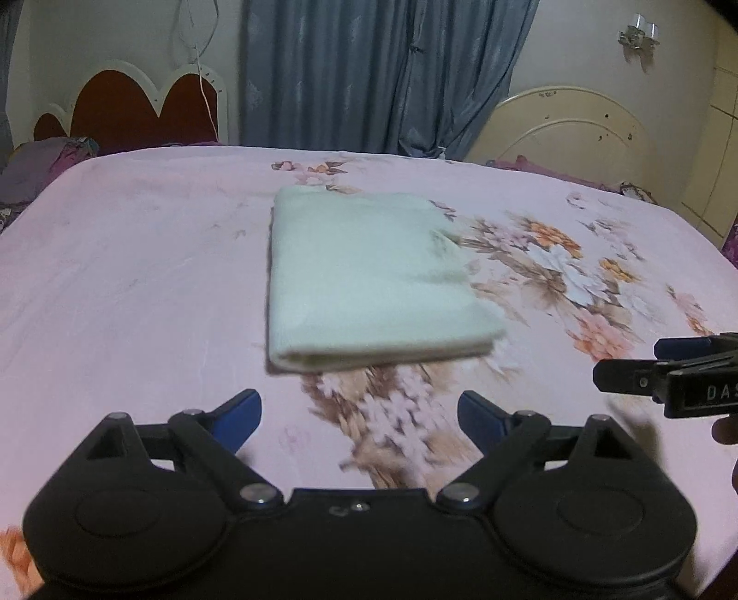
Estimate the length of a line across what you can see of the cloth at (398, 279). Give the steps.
True size ≈ 17.6 cm
Edge pixels: (271, 278), (469, 280)
Size in pixels = √((469 − 271)² + (280 − 278)²) = 198 px
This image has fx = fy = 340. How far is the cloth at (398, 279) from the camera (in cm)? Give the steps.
Distance from the camera = focal length × true size / size in pixels = 340 × 17.6 / 198 = 30.2 cm
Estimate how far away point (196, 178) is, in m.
0.463
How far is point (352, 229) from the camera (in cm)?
33.7
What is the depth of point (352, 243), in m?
0.318
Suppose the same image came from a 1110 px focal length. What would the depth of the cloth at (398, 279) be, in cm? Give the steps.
Distance from the camera = focal length × true size / size in pixels = 1110 × 17.6 / 198 = 98.7 cm
